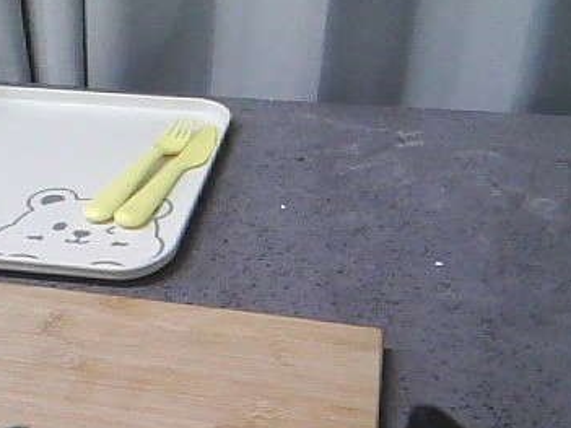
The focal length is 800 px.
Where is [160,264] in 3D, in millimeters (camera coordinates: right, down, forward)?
(-76, 30, 480)

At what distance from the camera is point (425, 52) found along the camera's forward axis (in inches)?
28.76

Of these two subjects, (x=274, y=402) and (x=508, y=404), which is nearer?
(x=274, y=402)

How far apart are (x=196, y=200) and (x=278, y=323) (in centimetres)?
14.8

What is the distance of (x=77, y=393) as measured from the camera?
37.1 centimetres

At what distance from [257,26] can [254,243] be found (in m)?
0.28

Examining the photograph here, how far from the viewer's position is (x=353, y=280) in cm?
48.9

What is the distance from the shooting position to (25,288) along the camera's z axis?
440mm

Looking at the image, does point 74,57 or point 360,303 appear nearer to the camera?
point 360,303

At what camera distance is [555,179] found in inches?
24.07

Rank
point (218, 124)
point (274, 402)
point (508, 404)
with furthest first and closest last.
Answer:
point (218, 124) → point (508, 404) → point (274, 402)

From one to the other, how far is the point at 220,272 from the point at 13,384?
15.6 cm

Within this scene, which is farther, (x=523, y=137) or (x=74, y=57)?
(x=74, y=57)

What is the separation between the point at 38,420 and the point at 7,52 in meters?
0.49

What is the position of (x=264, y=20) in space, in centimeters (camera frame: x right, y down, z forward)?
(-2.0, -17.3, 73.2)

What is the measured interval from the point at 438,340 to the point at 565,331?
0.07m

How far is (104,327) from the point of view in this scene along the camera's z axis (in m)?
0.41

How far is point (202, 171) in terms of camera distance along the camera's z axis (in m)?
0.59

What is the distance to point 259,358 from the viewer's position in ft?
1.30

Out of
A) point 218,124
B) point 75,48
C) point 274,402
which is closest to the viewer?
point 274,402

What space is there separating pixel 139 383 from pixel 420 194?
0.28 metres

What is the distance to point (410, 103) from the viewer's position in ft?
2.47

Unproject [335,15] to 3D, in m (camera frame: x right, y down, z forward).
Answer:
(0.042, -0.171, 0.712)
